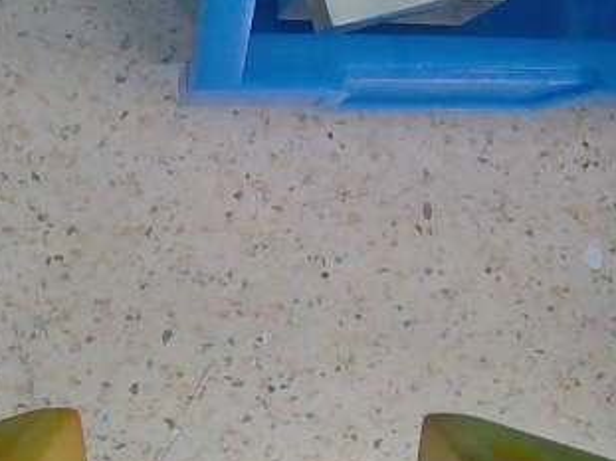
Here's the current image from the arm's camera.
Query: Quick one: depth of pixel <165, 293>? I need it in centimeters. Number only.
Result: 24.1
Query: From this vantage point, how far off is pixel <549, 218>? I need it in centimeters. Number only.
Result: 27.5
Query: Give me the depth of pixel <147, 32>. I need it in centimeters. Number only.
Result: 23.9
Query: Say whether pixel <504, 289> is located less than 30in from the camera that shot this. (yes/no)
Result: Yes
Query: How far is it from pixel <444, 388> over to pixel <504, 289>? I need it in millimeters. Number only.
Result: 39
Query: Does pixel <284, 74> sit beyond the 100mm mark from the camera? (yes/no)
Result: Yes
